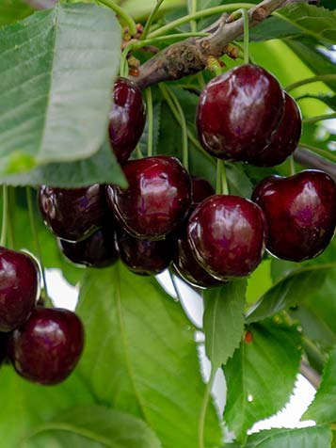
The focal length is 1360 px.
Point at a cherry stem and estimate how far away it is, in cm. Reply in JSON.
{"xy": [36, 239], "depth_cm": 46.3}
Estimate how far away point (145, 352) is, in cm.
49.2
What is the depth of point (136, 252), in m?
0.414
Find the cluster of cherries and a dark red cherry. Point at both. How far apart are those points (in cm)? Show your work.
Cluster of cherries: pixel (191, 202), depth ~ 39.6 cm
Dark red cherry: pixel (239, 112), depth ~ 36.6 cm
Difference in the image plane ~ 2.7 cm
Depth difference = 39.6 - 36.6 = 3.0 cm
Straight-line distance = sqrt(difference in the image plane**2 + depth difference**2) = sqrt(2.7**2 + 3.0**2) = 4.0 cm
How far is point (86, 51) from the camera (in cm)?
34.5
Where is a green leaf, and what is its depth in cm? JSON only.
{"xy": [261, 376], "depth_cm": 46.9}
